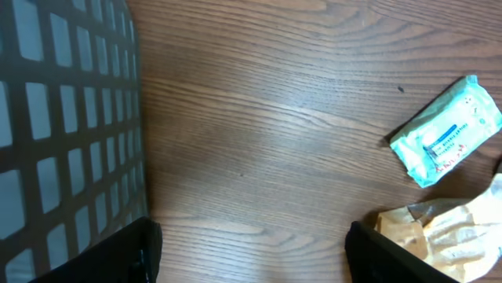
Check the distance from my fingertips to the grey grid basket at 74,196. 11.9 centimeters
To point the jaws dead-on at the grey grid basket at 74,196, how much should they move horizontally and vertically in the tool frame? left: 10.5 centimeters; down: 2.4 centimeters
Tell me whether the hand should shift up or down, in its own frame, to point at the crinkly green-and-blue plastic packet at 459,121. down
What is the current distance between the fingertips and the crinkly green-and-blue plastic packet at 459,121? 31.4 centimeters
